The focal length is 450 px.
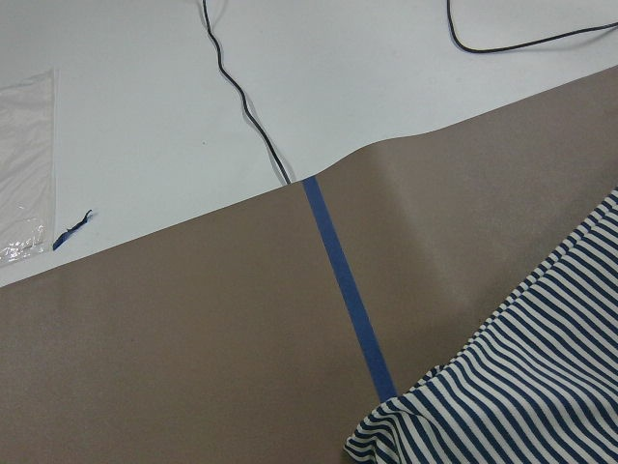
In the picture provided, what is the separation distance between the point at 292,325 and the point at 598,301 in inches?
6.62

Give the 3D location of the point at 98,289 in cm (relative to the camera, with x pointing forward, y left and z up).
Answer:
(31.5, 14.8, -3.9)

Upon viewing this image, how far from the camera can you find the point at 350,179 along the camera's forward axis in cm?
31.2

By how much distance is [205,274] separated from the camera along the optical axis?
0.304 m

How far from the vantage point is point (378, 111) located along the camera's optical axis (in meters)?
0.474

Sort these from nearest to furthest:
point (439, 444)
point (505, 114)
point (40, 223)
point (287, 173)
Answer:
point (439, 444) < point (505, 114) < point (287, 173) < point (40, 223)

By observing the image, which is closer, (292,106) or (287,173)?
(287,173)

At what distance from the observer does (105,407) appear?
276 mm

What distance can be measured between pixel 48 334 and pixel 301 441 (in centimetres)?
19.0

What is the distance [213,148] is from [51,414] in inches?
11.94

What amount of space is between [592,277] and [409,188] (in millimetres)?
117

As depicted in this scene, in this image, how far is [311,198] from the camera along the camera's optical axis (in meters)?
0.313

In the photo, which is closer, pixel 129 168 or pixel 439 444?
pixel 439 444

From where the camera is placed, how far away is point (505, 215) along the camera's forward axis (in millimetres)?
281

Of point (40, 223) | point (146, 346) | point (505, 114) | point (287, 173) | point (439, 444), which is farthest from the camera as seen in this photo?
point (40, 223)

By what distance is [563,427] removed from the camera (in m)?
0.208

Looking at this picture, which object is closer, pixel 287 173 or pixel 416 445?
pixel 416 445

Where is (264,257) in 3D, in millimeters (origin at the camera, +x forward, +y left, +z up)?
(301, 30, -15)

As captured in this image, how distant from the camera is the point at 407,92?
478mm

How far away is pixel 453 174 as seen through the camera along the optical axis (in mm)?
301

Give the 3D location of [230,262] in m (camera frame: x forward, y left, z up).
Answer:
(0.304, 0.054, -0.019)

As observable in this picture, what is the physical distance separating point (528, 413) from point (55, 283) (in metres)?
0.312

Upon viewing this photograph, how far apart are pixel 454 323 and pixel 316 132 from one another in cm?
28.2
